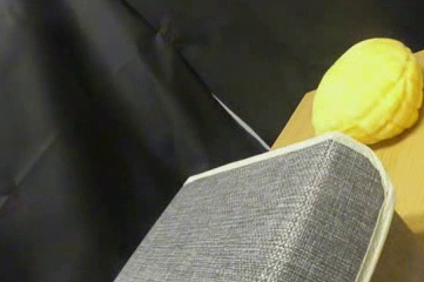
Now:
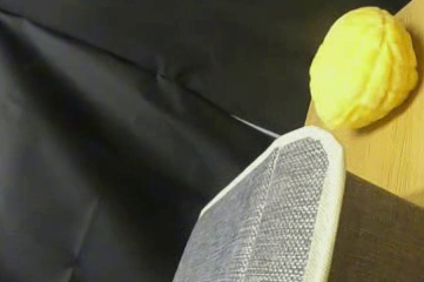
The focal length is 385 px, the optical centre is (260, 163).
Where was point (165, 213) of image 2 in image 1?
[118, 168]
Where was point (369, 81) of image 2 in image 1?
[375, 107]
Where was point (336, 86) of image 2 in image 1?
[341, 102]
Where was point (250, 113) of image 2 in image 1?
[231, 98]
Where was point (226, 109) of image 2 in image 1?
[209, 87]
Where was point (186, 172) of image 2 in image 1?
[152, 135]
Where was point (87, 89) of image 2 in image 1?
[85, 28]
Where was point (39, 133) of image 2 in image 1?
[22, 56]
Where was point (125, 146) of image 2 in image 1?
[100, 93]
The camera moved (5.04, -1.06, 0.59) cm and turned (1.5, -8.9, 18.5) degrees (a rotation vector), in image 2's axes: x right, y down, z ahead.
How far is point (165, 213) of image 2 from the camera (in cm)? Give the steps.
Match in image 1: (118, 168)
Lens distortion: too large to triangulate
Depth ≈ 93.1 cm
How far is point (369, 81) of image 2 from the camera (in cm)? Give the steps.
Match in image 1: (375, 107)
Lens distortion: too large to triangulate
Depth ≈ 40.9 cm
